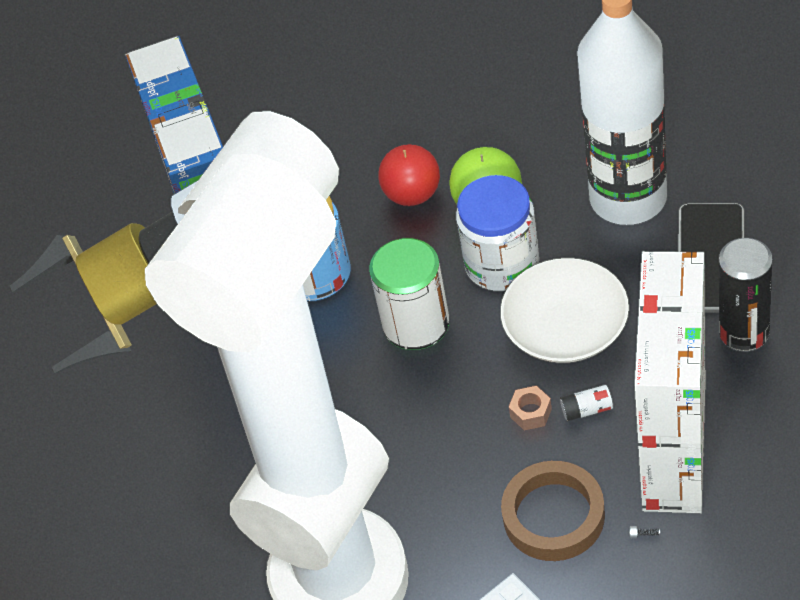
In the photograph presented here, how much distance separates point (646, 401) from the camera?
1.777 metres

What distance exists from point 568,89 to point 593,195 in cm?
19.4

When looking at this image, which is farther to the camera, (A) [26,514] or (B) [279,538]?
(A) [26,514]

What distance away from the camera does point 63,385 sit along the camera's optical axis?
212.8 cm

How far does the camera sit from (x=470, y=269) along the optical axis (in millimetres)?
2116

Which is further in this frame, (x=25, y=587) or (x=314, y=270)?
(x=314, y=270)

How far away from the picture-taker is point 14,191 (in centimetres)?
231.3

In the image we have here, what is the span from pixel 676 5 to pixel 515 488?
2.372 ft

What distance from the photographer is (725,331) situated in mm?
2021

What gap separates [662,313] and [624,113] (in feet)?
0.975

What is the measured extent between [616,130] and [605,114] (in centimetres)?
2.5

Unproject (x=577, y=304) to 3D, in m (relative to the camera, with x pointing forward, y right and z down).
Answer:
(2.097, 0.194, 0.005)

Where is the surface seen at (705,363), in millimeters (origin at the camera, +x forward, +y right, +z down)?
(2033, 323, 67)

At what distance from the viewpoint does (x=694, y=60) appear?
2.296m

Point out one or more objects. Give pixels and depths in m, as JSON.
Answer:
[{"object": "bottle", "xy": [623, 115], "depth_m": 2.016}, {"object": "bowl", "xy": [564, 310], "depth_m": 2.094}]

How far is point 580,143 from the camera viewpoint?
88.24 inches

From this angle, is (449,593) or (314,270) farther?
(314,270)

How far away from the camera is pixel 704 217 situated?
2141 millimetres
